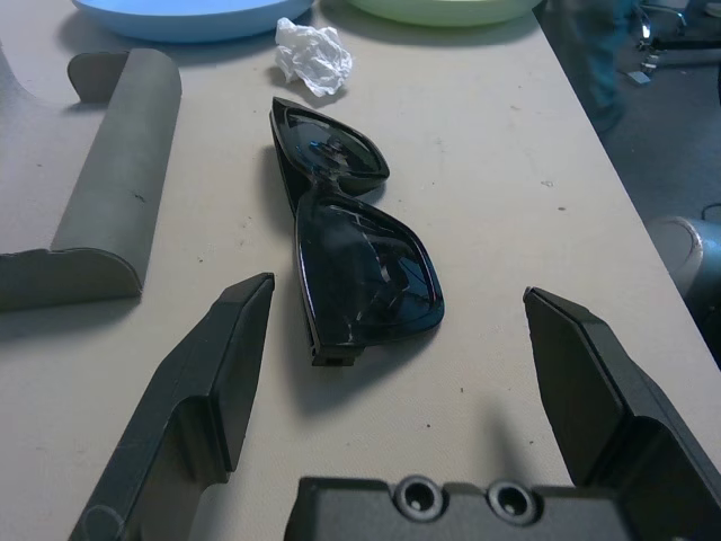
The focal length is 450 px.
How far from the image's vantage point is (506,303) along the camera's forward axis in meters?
0.17

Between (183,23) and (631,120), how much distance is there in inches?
60.27

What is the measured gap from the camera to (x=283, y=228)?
0.19 m

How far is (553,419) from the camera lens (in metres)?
0.10

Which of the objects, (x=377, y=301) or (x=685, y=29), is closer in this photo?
(x=377, y=301)

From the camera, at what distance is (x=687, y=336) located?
159 millimetres

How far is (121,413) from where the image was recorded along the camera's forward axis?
0.441ft

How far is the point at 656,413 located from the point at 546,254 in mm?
116

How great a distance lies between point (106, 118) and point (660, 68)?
6.555ft

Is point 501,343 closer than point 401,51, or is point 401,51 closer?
point 501,343

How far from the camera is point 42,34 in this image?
319mm

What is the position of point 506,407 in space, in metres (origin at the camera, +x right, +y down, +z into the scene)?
(0.046, 0.042, 0.138)

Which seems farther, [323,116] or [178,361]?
[323,116]

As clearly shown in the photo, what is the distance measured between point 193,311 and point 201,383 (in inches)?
3.42

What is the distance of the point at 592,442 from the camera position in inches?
3.44

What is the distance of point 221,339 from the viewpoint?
90mm

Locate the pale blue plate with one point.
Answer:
(180, 17)

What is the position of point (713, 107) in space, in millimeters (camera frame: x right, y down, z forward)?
(1170, -549, 1451)
